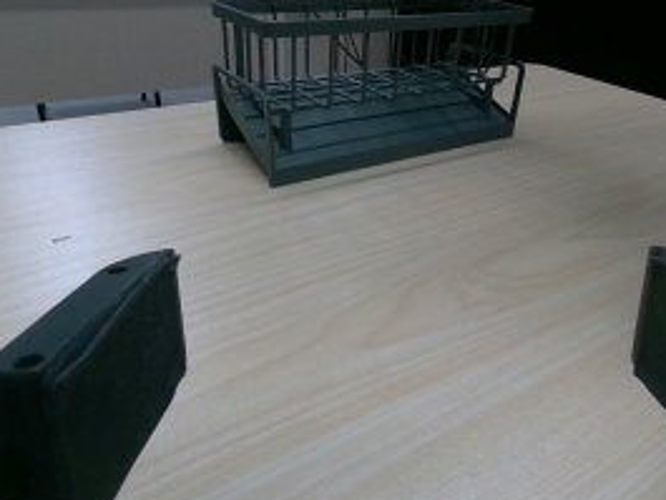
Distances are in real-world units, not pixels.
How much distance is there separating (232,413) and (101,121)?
34.6 centimetres

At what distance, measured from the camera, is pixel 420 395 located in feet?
0.69

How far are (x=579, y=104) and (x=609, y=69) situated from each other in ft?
1.83

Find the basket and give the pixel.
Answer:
(368, 76)

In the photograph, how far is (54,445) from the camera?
0.06m

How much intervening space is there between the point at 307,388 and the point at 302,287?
2.58 inches

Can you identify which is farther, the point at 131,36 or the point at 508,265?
the point at 131,36

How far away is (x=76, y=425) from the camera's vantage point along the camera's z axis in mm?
67

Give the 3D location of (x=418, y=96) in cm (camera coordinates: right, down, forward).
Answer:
(7.2, -12.8, 44.8)

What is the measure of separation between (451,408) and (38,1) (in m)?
1.54

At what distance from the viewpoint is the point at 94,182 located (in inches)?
14.32

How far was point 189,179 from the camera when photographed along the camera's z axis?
370mm

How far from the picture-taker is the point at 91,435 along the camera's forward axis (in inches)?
2.79

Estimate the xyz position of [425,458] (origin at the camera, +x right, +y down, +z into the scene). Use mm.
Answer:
(32, 71, 185)

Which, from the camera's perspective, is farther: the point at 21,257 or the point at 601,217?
the point at 601,217

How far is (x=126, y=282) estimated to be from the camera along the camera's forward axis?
85 mm

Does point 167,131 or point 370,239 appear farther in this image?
point 167,131

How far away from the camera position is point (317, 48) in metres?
1.75
